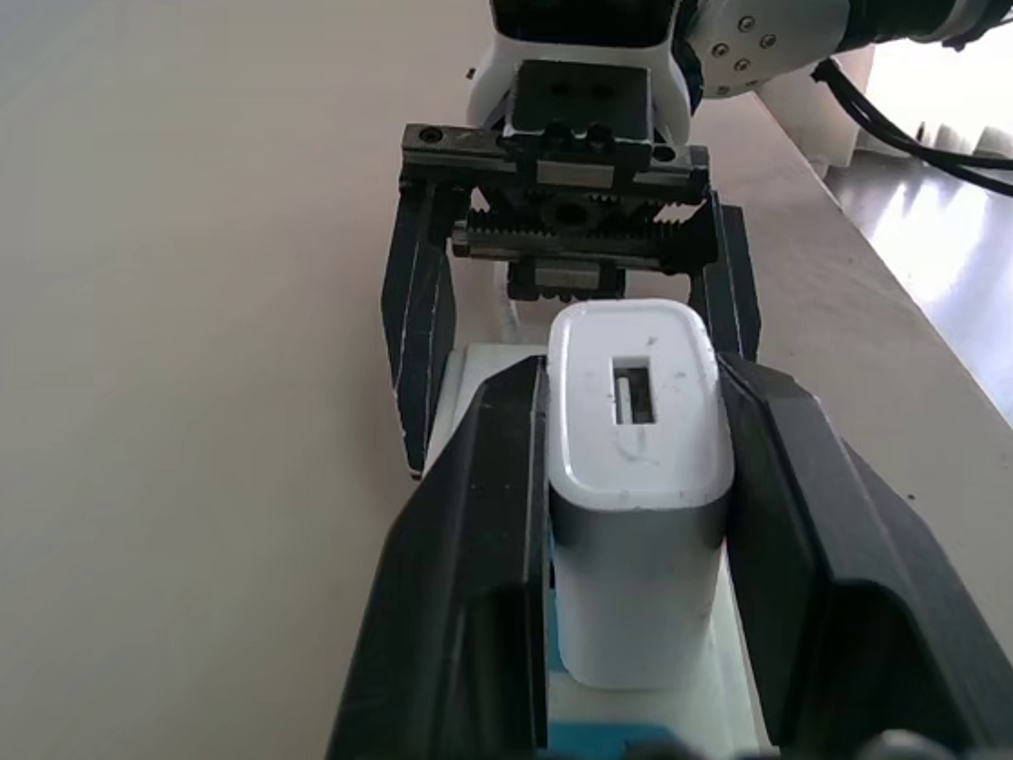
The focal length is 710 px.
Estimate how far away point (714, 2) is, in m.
0.235
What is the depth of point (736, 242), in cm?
17.7
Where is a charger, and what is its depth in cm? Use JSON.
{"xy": [635, 516], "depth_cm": 8.0}
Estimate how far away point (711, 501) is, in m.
0.080
